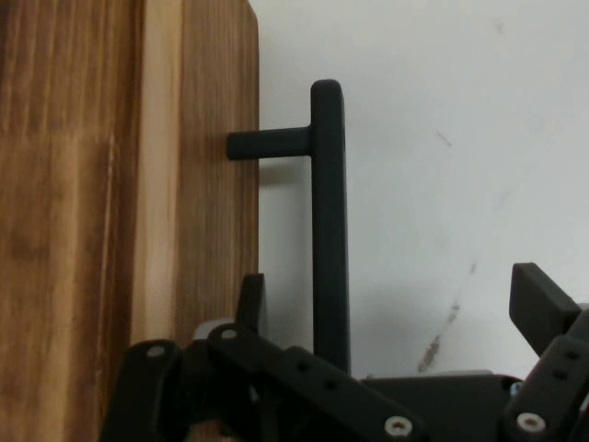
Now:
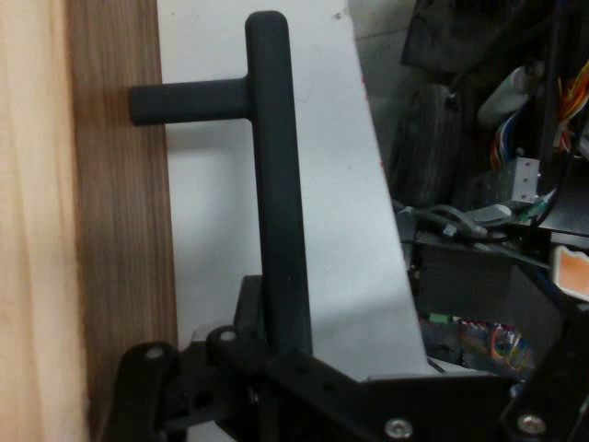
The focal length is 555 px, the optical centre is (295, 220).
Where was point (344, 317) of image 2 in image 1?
out of view
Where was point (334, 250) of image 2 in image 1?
out of view
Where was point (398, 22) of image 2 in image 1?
out of view
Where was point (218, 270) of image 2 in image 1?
out of view
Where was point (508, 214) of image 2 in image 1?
out of view
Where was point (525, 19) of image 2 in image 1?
out of view
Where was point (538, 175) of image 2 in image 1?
out of view
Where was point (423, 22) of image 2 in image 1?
out of view
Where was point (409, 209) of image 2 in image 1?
out of view
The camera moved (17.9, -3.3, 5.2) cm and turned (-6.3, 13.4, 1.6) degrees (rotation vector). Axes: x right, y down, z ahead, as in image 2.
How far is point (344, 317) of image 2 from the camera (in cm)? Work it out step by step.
Same point in image 1: out of view, so can't triangulate
Depth by eye ≈ 24.5 cm
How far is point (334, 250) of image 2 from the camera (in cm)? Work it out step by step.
Same point in image 1: out of view, so can't triangulate
Depth by eye ≈ 24.8 cm
